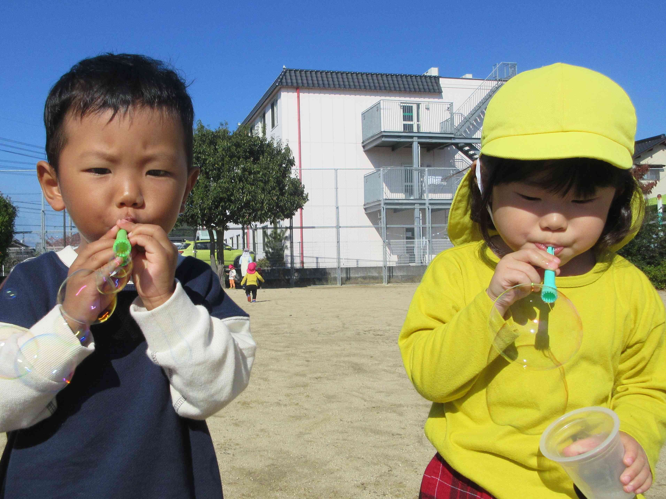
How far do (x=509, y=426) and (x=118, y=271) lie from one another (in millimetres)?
975

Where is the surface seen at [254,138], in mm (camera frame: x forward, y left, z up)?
(17511, 2465, 3498)

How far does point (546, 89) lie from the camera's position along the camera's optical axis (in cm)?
130

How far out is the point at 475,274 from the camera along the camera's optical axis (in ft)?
4.81

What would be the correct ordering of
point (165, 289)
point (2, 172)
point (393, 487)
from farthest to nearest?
point (2, 172) > point (393, 487) > point (165, 289)

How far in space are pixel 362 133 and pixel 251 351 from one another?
23674 millimetres

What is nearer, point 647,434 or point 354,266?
point 647,434

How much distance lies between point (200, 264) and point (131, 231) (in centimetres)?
35

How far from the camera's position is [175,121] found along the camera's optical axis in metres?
1.44

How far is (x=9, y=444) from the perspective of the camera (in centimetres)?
130

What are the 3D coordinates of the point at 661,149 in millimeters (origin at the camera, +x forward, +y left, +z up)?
(28996, -16899, 5136)

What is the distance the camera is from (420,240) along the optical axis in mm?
18813

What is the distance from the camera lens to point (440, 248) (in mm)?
18776

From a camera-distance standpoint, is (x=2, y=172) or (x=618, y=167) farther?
(x=2, y=172)

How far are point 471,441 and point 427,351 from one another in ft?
0.79

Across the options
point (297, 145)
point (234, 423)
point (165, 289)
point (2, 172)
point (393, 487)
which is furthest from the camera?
point (297, 145)

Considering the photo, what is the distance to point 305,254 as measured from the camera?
17895 mm

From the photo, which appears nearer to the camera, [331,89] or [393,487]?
[393,487]

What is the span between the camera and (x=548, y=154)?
123 centimetres

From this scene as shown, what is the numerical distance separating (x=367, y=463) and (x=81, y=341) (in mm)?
2378

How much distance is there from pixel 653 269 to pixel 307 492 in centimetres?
1380

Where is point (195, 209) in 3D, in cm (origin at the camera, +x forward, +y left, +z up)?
(1602, 395, 115)

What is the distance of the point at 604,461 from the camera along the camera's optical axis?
1161mm
